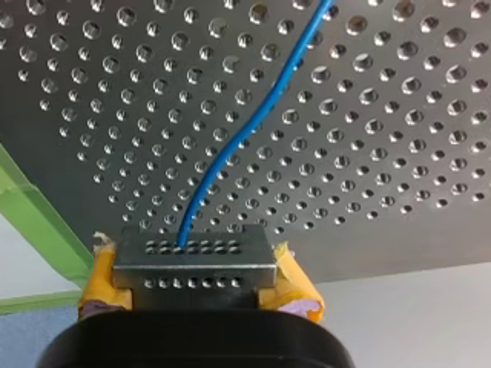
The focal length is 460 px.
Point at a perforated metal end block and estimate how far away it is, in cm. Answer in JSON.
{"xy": [210, 273], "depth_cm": 11.3}
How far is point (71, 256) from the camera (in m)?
0.378
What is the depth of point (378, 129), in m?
0.256
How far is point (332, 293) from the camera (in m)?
0.471
